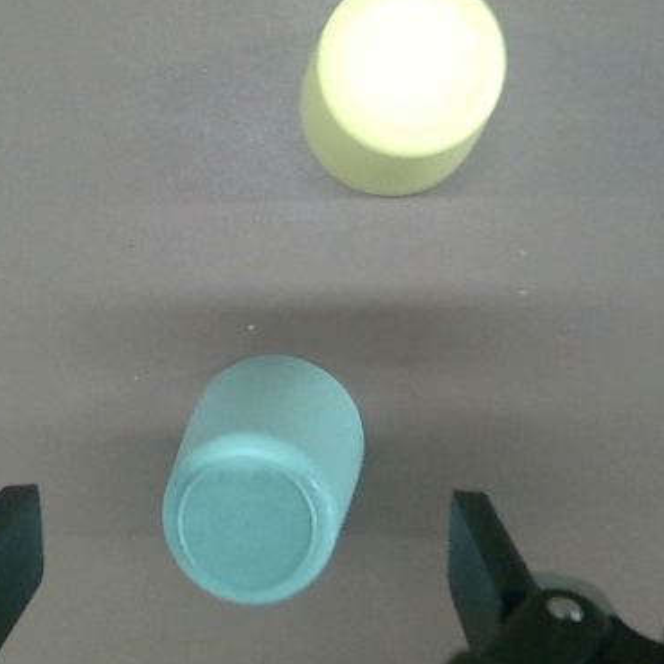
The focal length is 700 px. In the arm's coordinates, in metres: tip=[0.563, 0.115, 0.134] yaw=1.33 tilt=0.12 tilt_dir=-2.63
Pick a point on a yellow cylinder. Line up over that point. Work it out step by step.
Yellow cylinder: at (403, 81)
Going straight down, the gripper lands at: (276, 439)
Gap right in the picture: about 0.041 m
Gap up in the picture: about 0.110 m
Picture right, in the arm's axes = (cos(yaw), sin(yaw)) = (cos(1.33), sin(1.33)) = (0.238, 0.971)
Picture up, in the arm's axes = (-sin(yaw), cos(yaw)) = (-0.971, 0.238)
Move = gap right * picture right + gap up * picture up = 0.041 * (0.238, 0.971) + 0.110 * (-0.971, 0.238) = (-0.097, 0.066) m
Target = tip + move = (0.563, 0.115) + (-0.097, 0.066) = (0.466, 0.181) m
Length of the move = sqrt((-0.097)^2 + 0.066^2) = 0.117 m
Lined up to begin with (within 0.02 m)? 0.117 >= 0.02, so no
